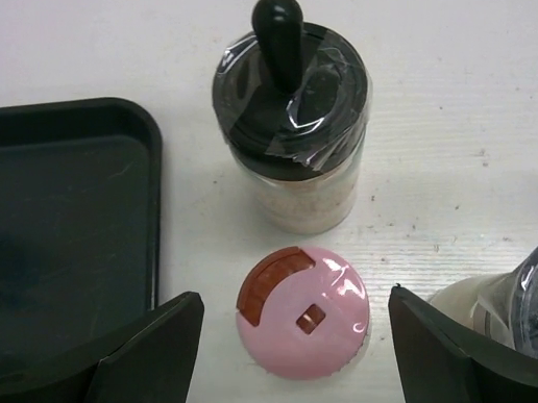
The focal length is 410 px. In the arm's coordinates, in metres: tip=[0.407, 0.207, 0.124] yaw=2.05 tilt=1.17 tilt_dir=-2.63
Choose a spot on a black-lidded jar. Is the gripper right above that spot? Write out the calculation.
Black-lidded jar: at (296, 137)
Spot straight below the gripper: (294, 299)
Error right in the picture ≈ 0.002 m
Error up in the picture ≈ 0.058 m
Picture right, in the arm's axes = (cos(yaw), sin(yaw)) = (cos(2.05), sin(2.05)) = (-0.461, 0.887)
Picture up, in the arm's axes = (-sin(yaw), cos(yaw)) = (-0.887, -0.461)
Move = error right × picture right + error up × picture up = 0.002 × (-0.461, 0.887) + 0.058 × (-0.887, -0.461) = (-0.052, -0.025) m
Goal = tip + move = (0.407, 0.207) + (-0.052, -0.025) = (0.355, 0.182) m
Distance to move = √((-0.052)² + (-0.025)²) = 0.058 m
Lined up (within 0.02 m)? 0.058 ≥ 0.02, so no
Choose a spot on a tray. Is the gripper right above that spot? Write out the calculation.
Tray: at (67, 172)
Spot straight below the gripper: (294, 299)
Error right in the picture ≈ -0.167 m
Error up in the picture ≈ 0.106 m
Picture right, in the arm's axes = (cos(yaw), sin(yaw)) = (cos(2.05), sin(2.05)) = (-0.461, 0.887)
Picture up, in the arm's axes = (-sin(yaw), cos(yaw)) = (-0.887, -0.461)
Move = error right × picture right + error up × picture up = -0.167 × (-0.461, 0.887) + 0.106 × (-0.887, -0.461) = (-0.017, -0.197) m
Goal = tip + move = (0.407, 0.207) + (-0.017, -0.197) = (0.390, 0.010) m
Distance to move = √((-0.017)² + (-0.197)²) = 0.198 m
Lined up (within 0.02 m)? 0.198 ≥ 0.02, so no
